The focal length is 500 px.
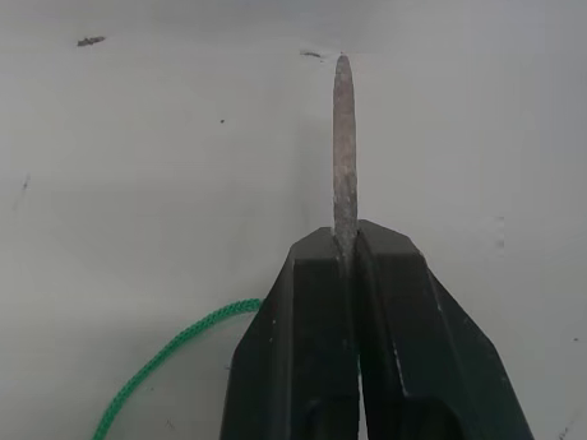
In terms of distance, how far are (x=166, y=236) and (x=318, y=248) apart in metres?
0.047

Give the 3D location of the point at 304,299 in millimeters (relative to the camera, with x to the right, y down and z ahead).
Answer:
(1, 11, 70)

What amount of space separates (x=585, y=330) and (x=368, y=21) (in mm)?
100

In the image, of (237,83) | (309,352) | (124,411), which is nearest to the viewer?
(309,352)

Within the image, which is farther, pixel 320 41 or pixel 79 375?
pixel 320 41

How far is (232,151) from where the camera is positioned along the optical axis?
0.411 ft

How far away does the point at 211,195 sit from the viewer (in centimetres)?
12.1

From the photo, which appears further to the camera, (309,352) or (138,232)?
(138,232)

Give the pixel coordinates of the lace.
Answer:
[153,362]

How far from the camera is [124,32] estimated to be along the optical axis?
5.39 inches

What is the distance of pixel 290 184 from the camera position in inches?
4.83

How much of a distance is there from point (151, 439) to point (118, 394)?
0.036ft

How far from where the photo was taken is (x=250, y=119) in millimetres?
129

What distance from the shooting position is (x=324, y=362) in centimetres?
6.2

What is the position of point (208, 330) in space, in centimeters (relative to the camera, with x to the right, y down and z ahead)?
(-1.8, 2.4, 10.9)

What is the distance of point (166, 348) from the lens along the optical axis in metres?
0.106

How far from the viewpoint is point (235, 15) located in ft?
0.466

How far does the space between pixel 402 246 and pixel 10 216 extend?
0.293 feet
